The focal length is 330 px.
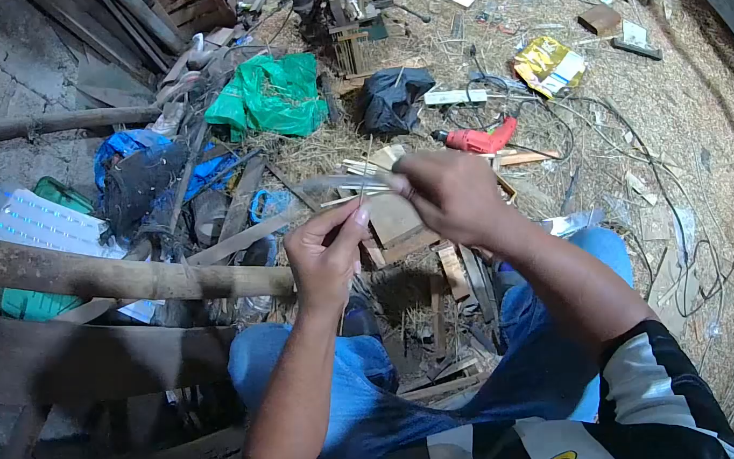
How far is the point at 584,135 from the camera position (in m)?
0.87

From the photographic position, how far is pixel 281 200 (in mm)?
958

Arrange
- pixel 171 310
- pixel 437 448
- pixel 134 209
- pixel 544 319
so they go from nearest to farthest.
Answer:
pixel 437 448 → pixel 544 319 → pixel 134 209 → pixel 171 310

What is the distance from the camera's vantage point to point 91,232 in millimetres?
749

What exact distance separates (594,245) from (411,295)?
1.723 feet

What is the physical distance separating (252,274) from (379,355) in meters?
0.36

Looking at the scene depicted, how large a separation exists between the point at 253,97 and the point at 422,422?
3.022 feet

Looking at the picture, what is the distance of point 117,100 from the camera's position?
3.383 ft

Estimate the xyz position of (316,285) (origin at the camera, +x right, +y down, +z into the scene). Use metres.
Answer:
(-0.047, 0.053, 0.311)

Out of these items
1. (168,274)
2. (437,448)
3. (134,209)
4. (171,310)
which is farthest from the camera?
(171,310)

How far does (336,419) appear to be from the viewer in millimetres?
413

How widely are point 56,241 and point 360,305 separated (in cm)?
91.8

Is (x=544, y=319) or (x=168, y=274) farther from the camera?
(x=168, y=274)

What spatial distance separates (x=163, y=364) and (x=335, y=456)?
0.59m

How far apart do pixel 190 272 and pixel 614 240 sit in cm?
78.2

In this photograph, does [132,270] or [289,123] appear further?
[289,123]

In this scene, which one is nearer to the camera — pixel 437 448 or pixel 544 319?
pixel 437 448

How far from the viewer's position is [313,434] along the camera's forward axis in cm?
34.6

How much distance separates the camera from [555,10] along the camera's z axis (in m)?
1.00

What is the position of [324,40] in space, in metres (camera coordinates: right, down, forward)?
(-0.140, -0.636, 0.984)

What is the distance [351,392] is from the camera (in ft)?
1.49

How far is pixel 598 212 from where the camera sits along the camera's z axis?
0.81 meters

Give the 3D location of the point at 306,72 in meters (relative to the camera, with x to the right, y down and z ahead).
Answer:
(-0.192, -0.501, 0.965)
